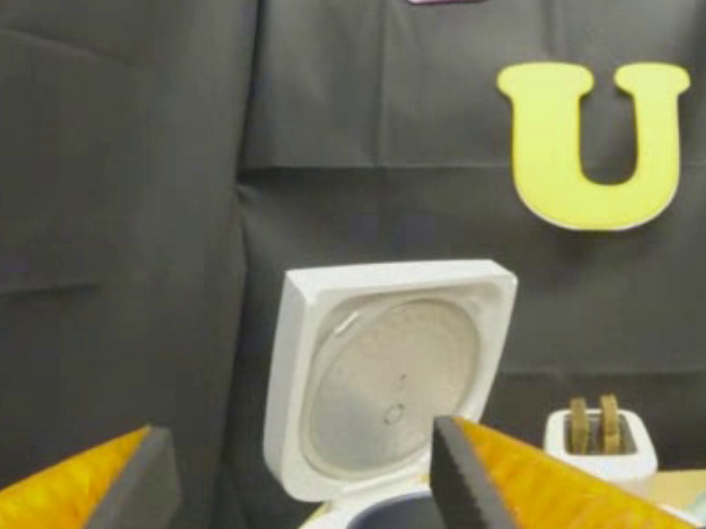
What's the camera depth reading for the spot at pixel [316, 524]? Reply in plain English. About 0.51 m from the camera.
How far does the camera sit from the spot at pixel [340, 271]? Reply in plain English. That's 0.45 m.
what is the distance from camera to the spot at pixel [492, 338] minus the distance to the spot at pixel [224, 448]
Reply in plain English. That's about -0.59 m.
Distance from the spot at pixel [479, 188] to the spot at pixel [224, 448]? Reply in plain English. Approximately 0.79 m.
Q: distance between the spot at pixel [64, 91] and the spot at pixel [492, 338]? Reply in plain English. 0.70 m
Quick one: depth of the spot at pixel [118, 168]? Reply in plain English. It's about 0.87 m away.
